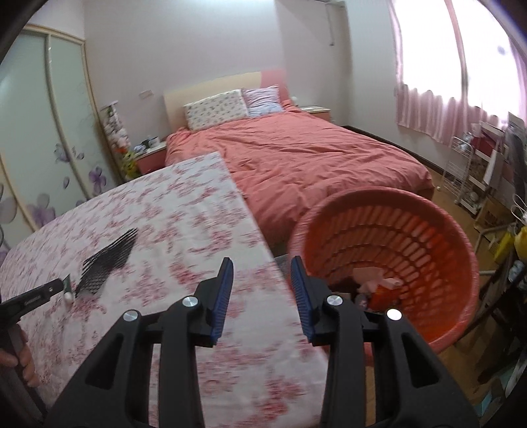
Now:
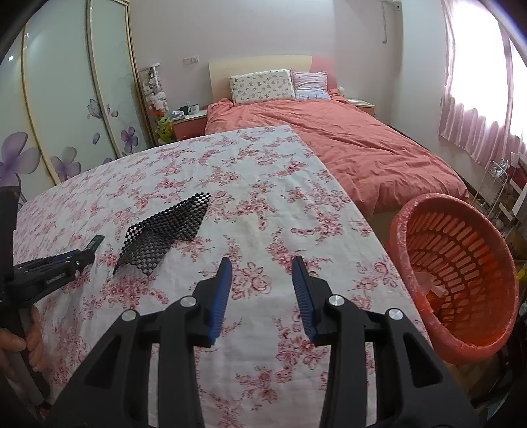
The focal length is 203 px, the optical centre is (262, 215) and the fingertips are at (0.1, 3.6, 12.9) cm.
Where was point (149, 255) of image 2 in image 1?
[97, 280]
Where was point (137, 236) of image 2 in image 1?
[90, 268]
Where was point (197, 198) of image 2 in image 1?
[129, 233]
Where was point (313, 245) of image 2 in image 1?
[203, 260]
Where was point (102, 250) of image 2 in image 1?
[69, 281]
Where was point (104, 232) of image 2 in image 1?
[70, 268]
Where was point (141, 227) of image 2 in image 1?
[92, 260]
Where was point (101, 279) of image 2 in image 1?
[68, 303]
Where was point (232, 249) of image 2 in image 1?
[147, 270]
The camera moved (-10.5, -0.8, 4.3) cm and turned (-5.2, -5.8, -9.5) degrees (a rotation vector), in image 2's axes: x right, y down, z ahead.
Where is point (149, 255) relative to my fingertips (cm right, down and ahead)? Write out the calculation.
Match in image 1: (97, 280)
Lens distortion: too large to triangulate
Depth by eye ≈ 19.5 cm
Right of the camera ≈ -12.3 cm
Down from the camera ≈ 4.4 cm
Offset = (right, down, depth) - fingertips = (-12.3, 4.4, 19.5) - (0.1, 3.6, 12.9) = (-12.4, 0.8, 6.6) cm
Would the fingertips close on that exact spot? no
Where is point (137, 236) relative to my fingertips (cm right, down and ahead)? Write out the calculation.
Match in image 1: (90, 268)
Lens distortion: too large to triangulate
Depth by eye ≈ 20.9 cm
Right of the camera ≈ -15.0 cm
Down from the camera ≈ 2.6 cm
Offset = (right, down, depth) - fingertips = (-15.0, 2.6, 20.9) - (0.1, 3.6, 12.9) = (-15.1, -1.0, 8.0) cm
Would the fingertips close on that exact spot? no
